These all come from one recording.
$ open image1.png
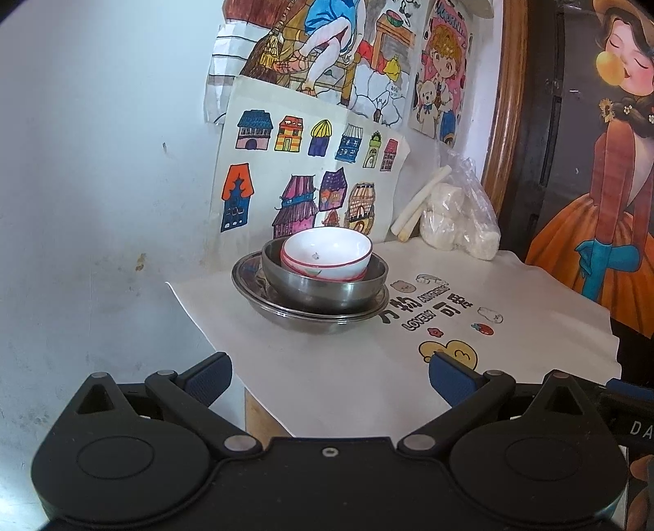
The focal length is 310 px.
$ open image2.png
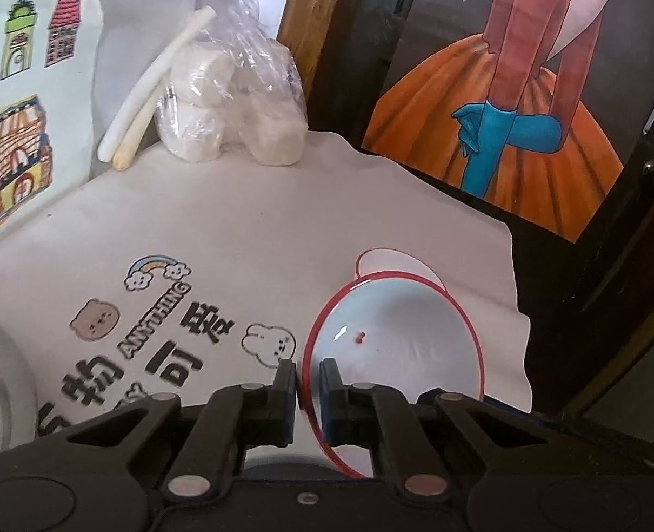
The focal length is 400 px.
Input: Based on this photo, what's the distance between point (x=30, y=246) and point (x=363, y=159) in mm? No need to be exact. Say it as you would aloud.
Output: four hundred eighty millimetres
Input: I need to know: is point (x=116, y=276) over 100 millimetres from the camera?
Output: yes
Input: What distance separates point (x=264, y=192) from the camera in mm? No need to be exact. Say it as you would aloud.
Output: four hundred sixty-three millimetres
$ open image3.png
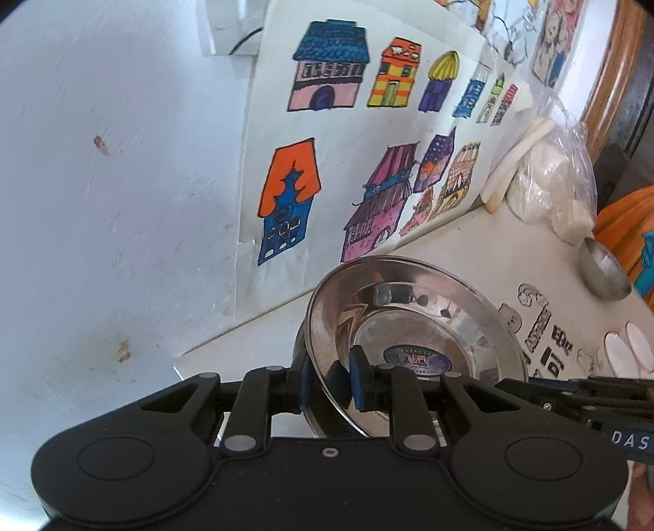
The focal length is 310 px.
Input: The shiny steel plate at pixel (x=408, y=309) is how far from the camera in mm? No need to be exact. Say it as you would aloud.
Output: two hundred eight millimetres
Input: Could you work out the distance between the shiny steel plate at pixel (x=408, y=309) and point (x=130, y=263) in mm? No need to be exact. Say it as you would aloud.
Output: one hundred seventy-four millimetres
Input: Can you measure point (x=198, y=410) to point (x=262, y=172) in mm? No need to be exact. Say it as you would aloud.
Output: one hundred thirteen millimetres
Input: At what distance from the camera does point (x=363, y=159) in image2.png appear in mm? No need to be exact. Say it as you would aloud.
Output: six hundred fifteen millimetres
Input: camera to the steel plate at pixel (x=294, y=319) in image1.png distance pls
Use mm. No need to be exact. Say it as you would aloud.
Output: two hundred fifty-three millimetres
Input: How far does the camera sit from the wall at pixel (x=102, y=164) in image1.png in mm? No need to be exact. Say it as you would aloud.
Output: two hundred twelve millimetres
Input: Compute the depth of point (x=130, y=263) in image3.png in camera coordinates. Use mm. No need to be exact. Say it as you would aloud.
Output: one hundred twenty-two millimetres
